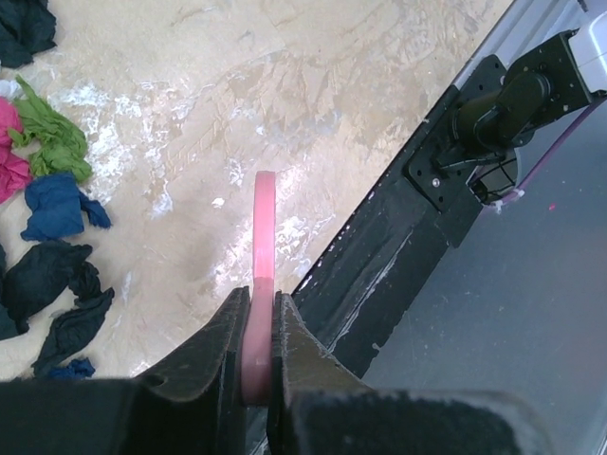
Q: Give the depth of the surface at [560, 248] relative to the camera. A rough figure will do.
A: 0.55m
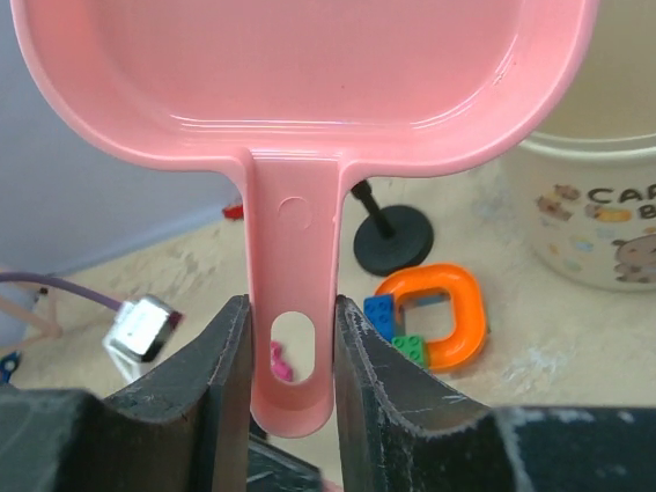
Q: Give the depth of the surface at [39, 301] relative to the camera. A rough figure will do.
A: 0.99m
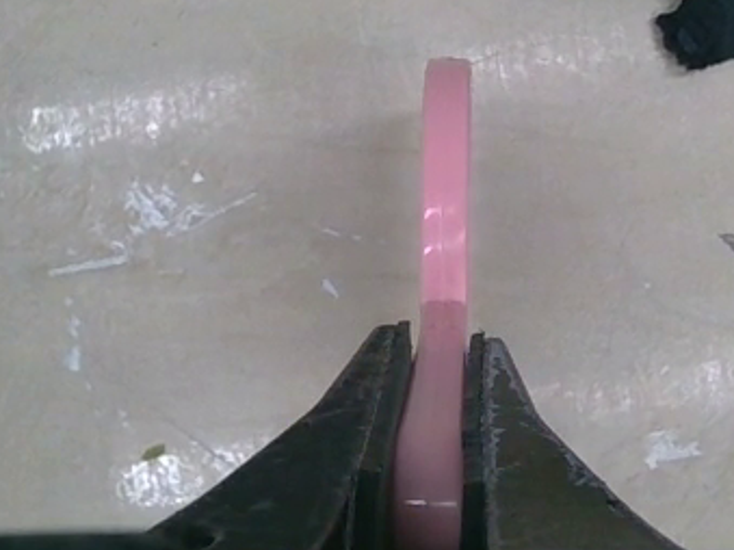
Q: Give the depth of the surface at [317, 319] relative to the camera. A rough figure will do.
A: 0.33m
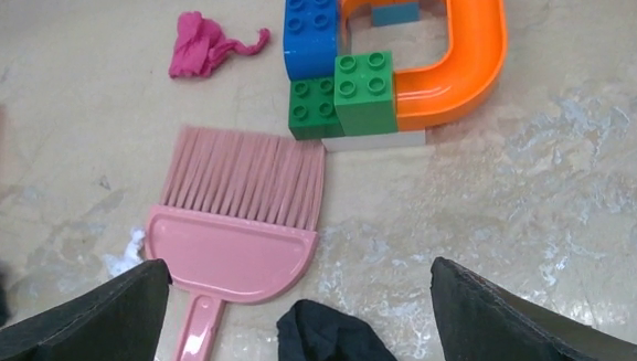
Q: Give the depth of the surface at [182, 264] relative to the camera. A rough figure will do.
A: 0.31m
